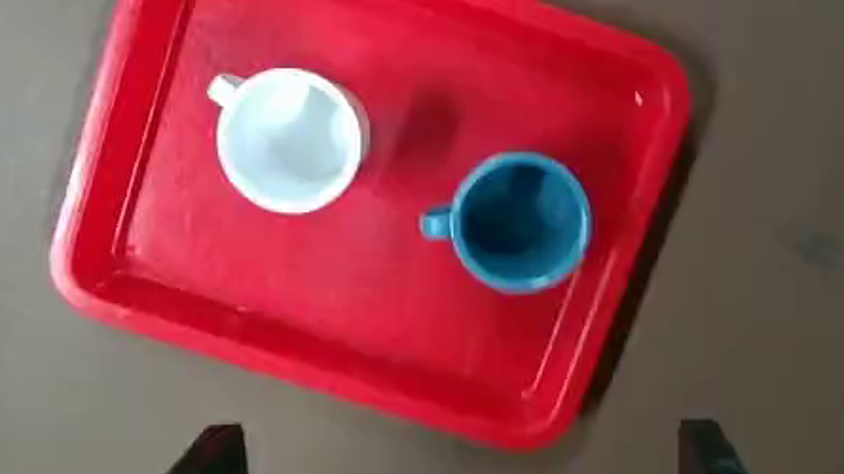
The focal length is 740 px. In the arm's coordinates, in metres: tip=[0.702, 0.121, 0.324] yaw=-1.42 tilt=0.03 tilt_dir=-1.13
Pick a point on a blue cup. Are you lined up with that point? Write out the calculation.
Blue cup: pixel (516, 218)
Going straight down, the gripper lands at: (483, 205)
Offset right in the image ≈ 0.021 m
Offset up in the image ≈ -0.009 m
Image right, in the arm's axes = (cos(yaw), sin(yaw)) = (cos(-1.42), sin(-1.42)) = (0.150, -0.989)
Image up, in the arm's axes = (-sin(yaw), cos(yaw)) = (0.989, 0.150)
Move = offset right * image right + offset up * image up = 0.021 * (0.150, -0.989) + (-0.009) * (0.989, 0.150) = (-0.006, -0.022) m
New position = tip + move = (0.702, 0.121) + (-0.006, -0.022) = (0.696, 0.099) m
Distance to move = sqrt((-0.006)^2 + (-0.022)^2) = 0.023 m
Lined up (within 0.02 m)? 0.023 >= 0.02, so no
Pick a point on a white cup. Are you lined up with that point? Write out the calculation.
White cup: pixel (293, 129)
Going straight down, the gripper lands at: (483, 205)
Offset right in the image ≈ -0.114 m
Offset up in the image ≈ 0.050 m
Image right, in the arm's axes = (cos(yaw), sin(yaw)) = (cos(-1.42), sin(-1.42)) = (0.150, -0.989)
Image up, in the arm's axes = (-sin(yaw), cos(yaw)) = (0.989, 0.150)
Move = offset right * image right + offset up * image up = -0.114 * (0.150, -0.989) + 0.050 * (0.989, 0.150) = (0.032, 0.120) m
New position = tip + move = (0.702, 0.121) + (0.032, 0.120) = (0.734, 0.241) m
Distance to move = sqrt(0.032^2 + 0.120^2) = 0.124 m
Lined up (within 0.02 m)? 0.124 >= 0.02, so no
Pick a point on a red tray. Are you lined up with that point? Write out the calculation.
Red tray: pixel (336, 300)
Going straight down, the gripper lands at: (483, 205)
Offset right in the image ≈ -0.095 m
Offset up in the image ≈ -0.061 m
Image right, in the arm's axes = (cos(yaw), sin(yaw)) = (cos(-1.42), sin(-1.42)) = (0.150, -0.989)
Image up, in the arm's axes = (-sin(yaw), cos(yaw)) = (0.989, 0.150)
Move = offset right * image right + offset up * image up = -0.095 * (0.150, -0.989) + (-0.061) * (0.989, 0.150) = (-0.075, 0.085) m
New position = tip + move = (0.702, 0.121) + (-0.075, 0.085) = (0.627, 0.206) m
Distance to move = sqrt((-0.075)^2 + 0.085^2) = 0.113 m
Lined up (within 0.02 m)? 0.113 >= 0.02, so no
